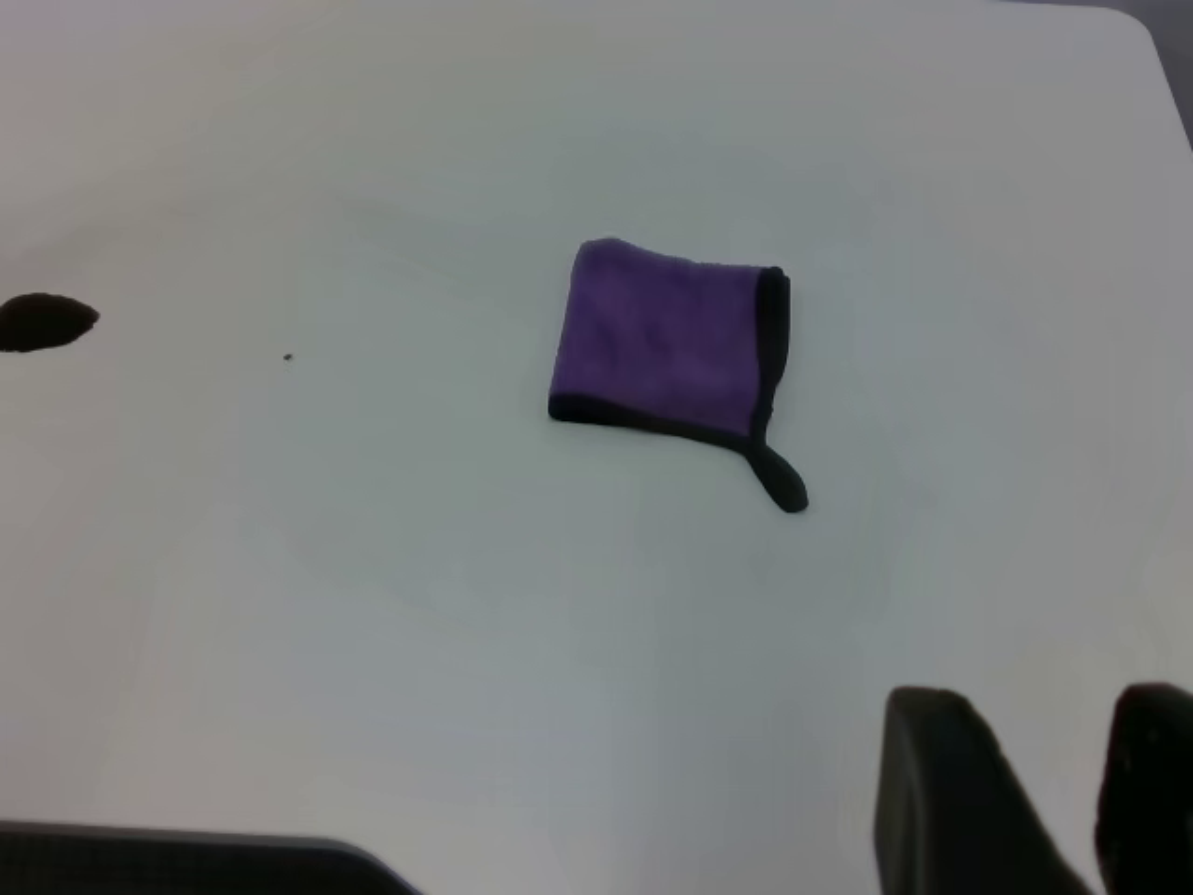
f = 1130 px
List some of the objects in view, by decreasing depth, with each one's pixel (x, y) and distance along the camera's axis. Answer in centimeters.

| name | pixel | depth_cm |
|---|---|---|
| black oval object | [32, 321] | 60.2 |
| purple cloth | [660, 336] | 58.7 |

